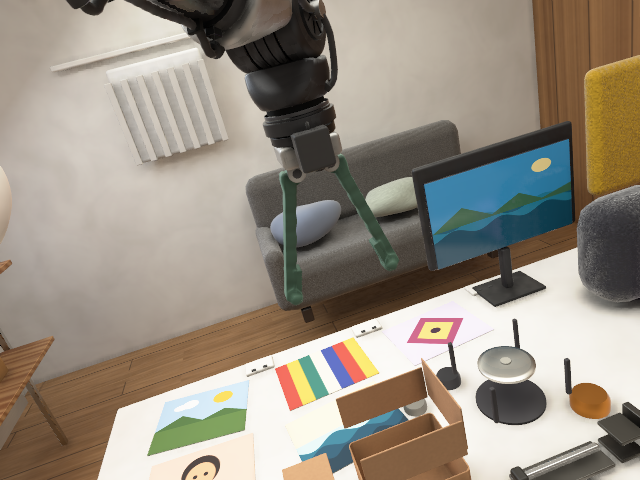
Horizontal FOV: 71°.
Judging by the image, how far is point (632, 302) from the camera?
1231mm

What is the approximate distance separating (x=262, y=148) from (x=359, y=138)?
674 mm

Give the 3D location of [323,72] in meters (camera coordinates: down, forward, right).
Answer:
(-0.146, 0.391, 0.003)

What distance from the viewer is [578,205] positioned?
325.2cm

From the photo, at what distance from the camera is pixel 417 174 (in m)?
1.224

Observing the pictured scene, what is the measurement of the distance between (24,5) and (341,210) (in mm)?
2109

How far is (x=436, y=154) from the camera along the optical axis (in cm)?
290.7

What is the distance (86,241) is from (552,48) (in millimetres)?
3352

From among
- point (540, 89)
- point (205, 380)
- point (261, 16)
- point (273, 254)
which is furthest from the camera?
point (540, 89)

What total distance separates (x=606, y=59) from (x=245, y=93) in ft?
7.153

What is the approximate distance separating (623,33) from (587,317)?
209.5cm

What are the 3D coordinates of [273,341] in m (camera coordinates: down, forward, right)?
(0.653, 2.881, -0.299)

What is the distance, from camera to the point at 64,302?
9.821ft

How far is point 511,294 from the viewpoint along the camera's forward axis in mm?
1382

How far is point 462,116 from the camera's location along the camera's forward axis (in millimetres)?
3217

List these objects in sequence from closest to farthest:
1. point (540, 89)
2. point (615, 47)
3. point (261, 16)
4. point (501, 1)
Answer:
point (261, 16) → point (615, 47) → point (501, 1) → point (540, 89)

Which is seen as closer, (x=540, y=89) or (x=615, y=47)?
(x=615, y=47)

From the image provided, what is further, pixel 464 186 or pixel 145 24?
pixel 145 24

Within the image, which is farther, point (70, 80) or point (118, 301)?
point (118, 301)

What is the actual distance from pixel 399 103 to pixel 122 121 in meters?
1.782

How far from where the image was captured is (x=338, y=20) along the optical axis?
2829mm

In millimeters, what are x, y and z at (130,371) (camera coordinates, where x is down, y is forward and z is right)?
(874, 2975, -1259)

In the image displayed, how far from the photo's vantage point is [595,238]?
1.163 metres
